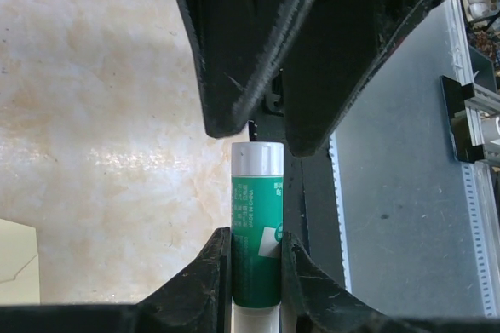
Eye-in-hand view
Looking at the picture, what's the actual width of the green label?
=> ~1.7 cm
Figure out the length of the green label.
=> ~4.7 cm
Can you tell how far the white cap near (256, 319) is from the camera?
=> ~13.4 cm
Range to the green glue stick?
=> ~12.9 cm
